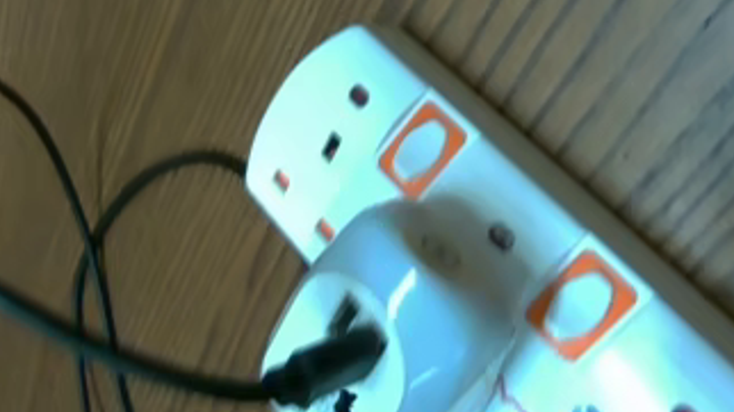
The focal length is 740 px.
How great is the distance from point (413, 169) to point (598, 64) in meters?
0.051

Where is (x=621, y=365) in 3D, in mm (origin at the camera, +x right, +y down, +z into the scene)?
(54, 34, 161)

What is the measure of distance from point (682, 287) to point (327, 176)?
96 millimetres

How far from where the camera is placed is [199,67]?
285 mm

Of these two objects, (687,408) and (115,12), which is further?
(115,12)

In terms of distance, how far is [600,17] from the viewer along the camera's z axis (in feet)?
0.583

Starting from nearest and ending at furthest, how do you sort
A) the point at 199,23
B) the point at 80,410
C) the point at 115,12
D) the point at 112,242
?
the point at 199,23 < the point at 115,12 < the point at 112,242 < the point at 80,410

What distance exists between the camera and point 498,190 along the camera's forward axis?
17.8cm

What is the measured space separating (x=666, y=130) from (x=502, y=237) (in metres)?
0.044

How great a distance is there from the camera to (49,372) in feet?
1.384

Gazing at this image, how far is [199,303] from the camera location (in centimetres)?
30.8

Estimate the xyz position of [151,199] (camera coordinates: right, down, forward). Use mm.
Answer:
(-95, -3, 321)

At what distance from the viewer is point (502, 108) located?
0.199 metres

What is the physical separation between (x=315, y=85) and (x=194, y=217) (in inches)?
4.59

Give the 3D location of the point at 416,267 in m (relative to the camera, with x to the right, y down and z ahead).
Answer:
(0.010, 0.013, 0.153)

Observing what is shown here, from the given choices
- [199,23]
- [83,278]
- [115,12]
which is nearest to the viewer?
[199,23]

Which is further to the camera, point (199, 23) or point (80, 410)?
point (80, 410)

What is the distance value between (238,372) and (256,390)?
0.161m

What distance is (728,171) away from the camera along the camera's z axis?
164 mm

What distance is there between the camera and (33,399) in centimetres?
44.3

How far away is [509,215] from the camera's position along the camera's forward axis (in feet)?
0.577

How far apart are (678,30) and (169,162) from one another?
0.205 meters

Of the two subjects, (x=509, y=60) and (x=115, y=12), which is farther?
(x=115, y=12)
